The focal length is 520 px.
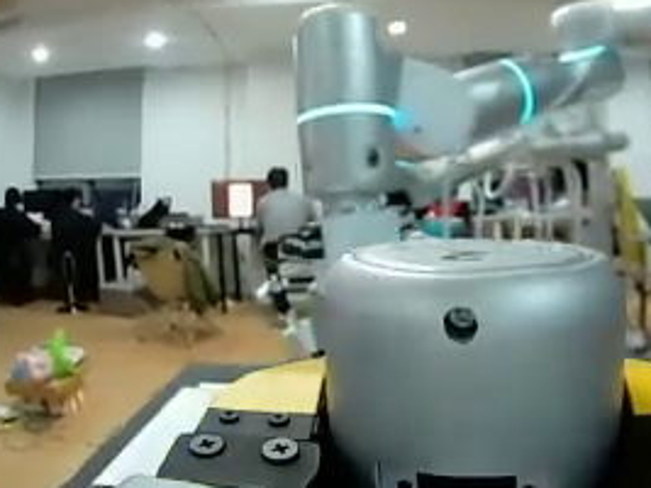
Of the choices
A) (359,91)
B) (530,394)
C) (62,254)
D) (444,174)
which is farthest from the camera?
(62,254)

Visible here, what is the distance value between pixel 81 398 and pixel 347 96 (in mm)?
2653

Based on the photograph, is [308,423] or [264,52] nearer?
[308,423]

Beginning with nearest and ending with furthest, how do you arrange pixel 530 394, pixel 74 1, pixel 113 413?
1. pixel 530 394
2. pixel 113 413
3. pixel 74 1

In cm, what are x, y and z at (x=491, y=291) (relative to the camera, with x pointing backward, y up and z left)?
(-7.0, -0.7, -2.3)

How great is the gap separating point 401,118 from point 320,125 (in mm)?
88

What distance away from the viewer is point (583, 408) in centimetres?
7.0

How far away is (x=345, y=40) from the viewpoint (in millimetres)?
470

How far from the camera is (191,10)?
3.988 m

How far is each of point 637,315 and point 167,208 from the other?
4.286 meters

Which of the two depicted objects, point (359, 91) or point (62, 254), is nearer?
point (359, 91)

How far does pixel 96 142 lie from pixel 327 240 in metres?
5.432

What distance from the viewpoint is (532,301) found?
2.72 inches

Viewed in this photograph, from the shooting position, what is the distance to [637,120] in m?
3.971

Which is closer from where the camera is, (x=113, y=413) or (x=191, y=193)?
(x=113, y=413)

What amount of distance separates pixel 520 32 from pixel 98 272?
4.824 m

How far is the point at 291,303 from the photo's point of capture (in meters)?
0.531

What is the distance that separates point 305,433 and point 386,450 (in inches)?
0.55

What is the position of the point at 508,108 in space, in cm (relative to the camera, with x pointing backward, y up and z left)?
(-64.7, 18.2, -24.4)

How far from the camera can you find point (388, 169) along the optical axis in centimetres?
48.5

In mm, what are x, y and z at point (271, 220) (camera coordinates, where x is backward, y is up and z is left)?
(-4230, 176, 440)

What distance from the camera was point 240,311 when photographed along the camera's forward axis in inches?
188.09

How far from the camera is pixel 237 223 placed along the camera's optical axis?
4892 millimetres
